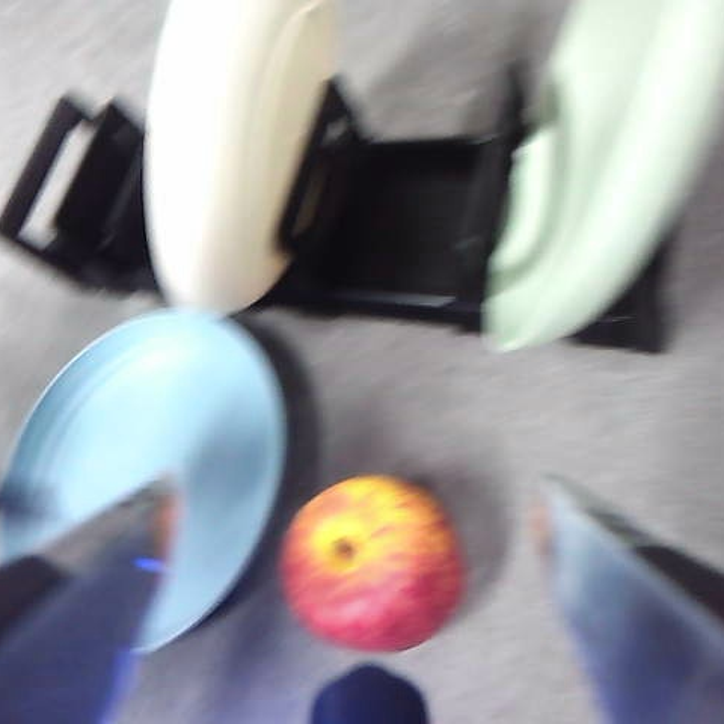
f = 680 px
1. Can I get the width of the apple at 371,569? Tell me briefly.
I'd put it at 0.077 m.
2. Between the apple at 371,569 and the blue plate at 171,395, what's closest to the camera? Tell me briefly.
The apple is nearer.
